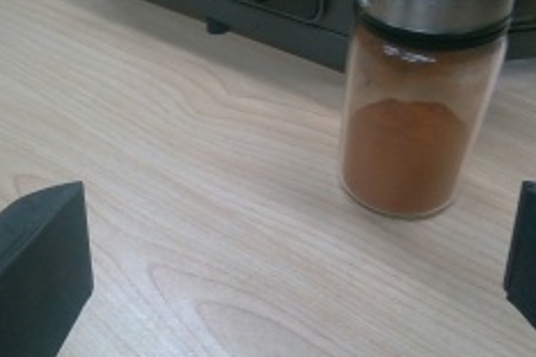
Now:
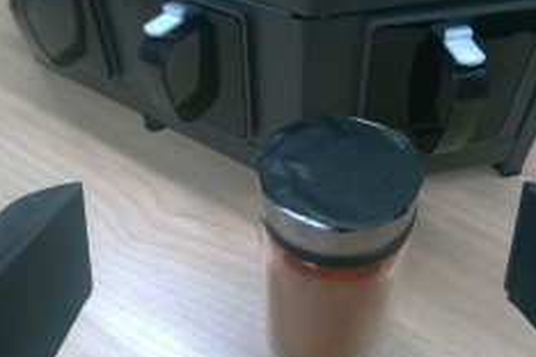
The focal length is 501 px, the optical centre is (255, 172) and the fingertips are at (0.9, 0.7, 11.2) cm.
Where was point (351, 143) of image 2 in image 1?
out of view
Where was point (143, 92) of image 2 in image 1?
out of view
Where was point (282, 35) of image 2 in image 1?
out of view
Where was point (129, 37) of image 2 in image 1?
out of view
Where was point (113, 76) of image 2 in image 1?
out of view
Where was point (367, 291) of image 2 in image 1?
[458, 97]
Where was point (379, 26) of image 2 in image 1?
out of view
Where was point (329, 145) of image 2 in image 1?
out of view
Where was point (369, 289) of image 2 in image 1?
[460, 94]
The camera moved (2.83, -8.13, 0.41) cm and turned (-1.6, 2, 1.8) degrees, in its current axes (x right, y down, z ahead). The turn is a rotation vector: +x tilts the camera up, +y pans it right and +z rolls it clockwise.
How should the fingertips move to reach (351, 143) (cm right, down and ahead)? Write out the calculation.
In image 1: out of view, so can't triangulate
Depth by eye ≈ 18.2 cm
Right of the camera = (x - centre x) · depth / focal length = (351 - 255) · 18.2 / 501 = 3.5 cm
Down from the camera = (y - centre y) · depth / focal length = (143 - 172) · 18.2 / 501 = -1.1 cm
From the fingertips = (right, down, depth) - fingertips = (3.5, -1.1, 18.2) - (0.9, 0.7, 11.2) = (2.6, -1.8, 7.0) cm
Would the fingertips close on that exact spot? no
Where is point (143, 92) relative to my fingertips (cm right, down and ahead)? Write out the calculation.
In image 1: out of view, so can't triangulate
Depth by eye ≈ 34.6 cm
Right of the camera = (x - centre x) · depth / focal length = (143 - 255) · 34.6 / 501 = -7.7 cm
Down from the camera = (y - centre y) · depth / focal length = (92 - 172) · 34.6 / 501 = -5.5 cm
From the fingertips = (right, down, depth) - fingertips = (-7.7, -5.5, 34.6) - (0.9, 0.7, 11.2) = (-8.6, -6.2, 23.4) cm
Would the fingertips close on that exact spot? no
